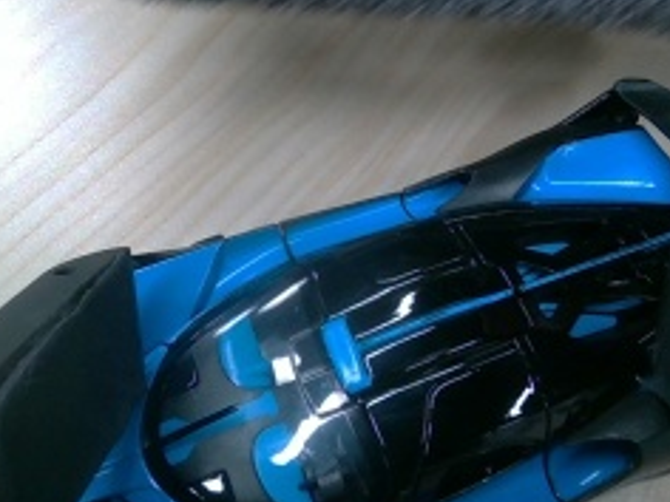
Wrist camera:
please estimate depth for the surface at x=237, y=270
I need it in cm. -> It's roughly 10.8 cm from the lens.
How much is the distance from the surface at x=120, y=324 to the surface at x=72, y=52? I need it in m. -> Roughly 0.112 m.
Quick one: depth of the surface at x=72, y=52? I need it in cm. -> Roughly 16.5 cm from the viewpoint.
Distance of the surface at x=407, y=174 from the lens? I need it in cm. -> I'd estimate 15.1 cm.
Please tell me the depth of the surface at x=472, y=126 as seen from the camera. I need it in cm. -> Its depth is about 16.1 cm.
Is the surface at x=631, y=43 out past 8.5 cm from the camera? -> Yes.
